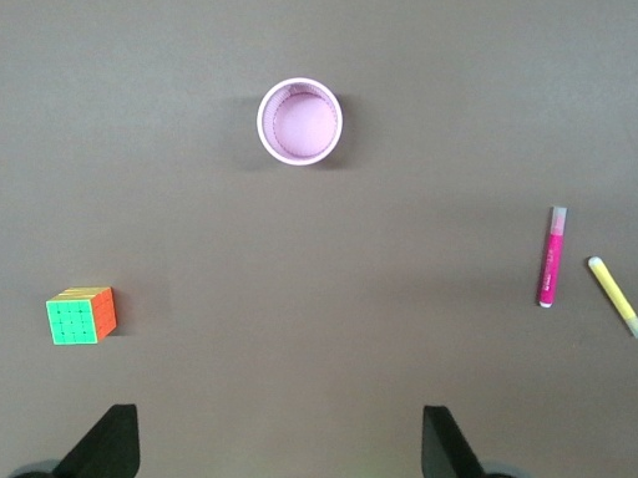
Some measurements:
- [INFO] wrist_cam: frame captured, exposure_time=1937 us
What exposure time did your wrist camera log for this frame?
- The logged exposure time was 1937 us.
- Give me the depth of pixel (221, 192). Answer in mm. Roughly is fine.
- About 624 millimeters.
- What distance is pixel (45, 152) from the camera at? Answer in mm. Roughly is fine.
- About 619 millimeters.
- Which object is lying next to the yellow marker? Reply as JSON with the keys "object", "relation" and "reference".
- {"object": "pink marker", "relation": "next to", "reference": "yellow marker"}
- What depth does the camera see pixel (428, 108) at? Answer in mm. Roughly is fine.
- About 597 millimeters.
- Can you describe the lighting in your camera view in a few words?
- Soft and fairly dim, with faint shadows
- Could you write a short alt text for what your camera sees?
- Cup, puzzle cube and two markers on a grey surface
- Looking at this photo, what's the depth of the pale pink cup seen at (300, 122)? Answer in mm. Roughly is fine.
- About 599 millimeters.
